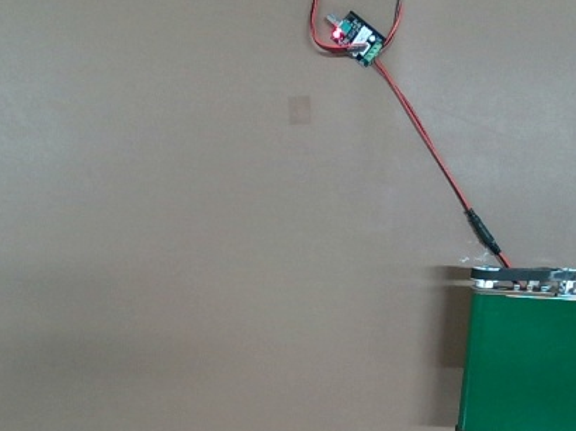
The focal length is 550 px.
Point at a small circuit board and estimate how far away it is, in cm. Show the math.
Location: (350, 30)
Endpoints: (331, 16), (376, 54)
Apparent size = √((376 − 331)² + (54 − 16)²) = 59 px
Actual size ≈ 6.2 cm
Depth = focal length × actual size / apparent size = 550 × 6.2 / 59 = 57.8 cm
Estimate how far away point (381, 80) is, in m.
0.579
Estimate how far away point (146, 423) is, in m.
0.627
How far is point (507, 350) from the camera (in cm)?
55.6
